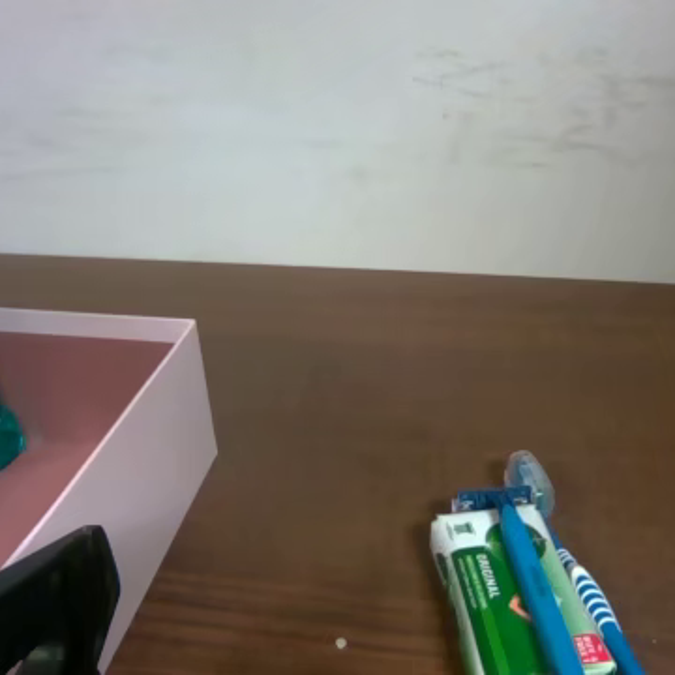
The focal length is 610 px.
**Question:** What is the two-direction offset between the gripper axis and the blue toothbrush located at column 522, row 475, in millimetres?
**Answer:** right by 61 and down by 136

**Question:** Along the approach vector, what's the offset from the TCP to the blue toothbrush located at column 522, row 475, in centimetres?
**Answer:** 19.9

